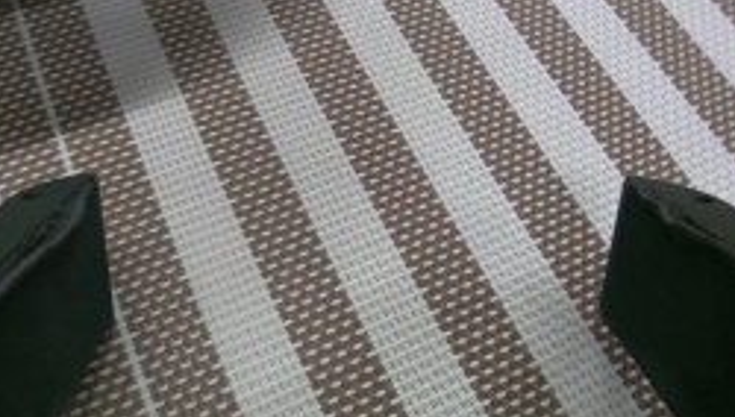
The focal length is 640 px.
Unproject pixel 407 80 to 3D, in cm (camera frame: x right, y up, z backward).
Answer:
(0.7, 2.5, -12.5)

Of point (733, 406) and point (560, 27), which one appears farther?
point (560, 27)

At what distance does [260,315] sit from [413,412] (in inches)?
1.10

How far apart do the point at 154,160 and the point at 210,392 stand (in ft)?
0.138

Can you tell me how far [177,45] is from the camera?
0.400ft

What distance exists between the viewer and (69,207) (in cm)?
7.9

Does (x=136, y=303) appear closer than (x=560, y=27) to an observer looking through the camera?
Yes

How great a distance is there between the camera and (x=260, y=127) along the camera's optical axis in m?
0.116

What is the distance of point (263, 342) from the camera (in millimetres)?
98

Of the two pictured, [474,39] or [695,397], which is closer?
[695,397]

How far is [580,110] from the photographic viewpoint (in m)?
0.127

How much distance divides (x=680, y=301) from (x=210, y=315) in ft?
0.217

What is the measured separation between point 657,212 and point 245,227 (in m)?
0.062

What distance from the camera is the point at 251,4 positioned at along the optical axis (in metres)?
0.129

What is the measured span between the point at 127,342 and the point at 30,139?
42mm

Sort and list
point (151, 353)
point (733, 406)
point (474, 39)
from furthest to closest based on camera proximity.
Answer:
point (474, 39) → point (151, 353) → point (733, 406)

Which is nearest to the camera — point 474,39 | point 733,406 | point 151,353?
point 733,406

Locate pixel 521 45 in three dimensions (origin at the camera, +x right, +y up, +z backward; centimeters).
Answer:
(3.1, 3.3, -13.2)

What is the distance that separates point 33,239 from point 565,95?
0.326ft

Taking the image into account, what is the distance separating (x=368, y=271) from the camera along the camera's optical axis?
0.348 feet

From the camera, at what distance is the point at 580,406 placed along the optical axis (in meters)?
0.101

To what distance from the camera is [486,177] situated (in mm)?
117

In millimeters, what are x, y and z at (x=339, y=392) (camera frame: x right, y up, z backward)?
(-4, -28, -97)
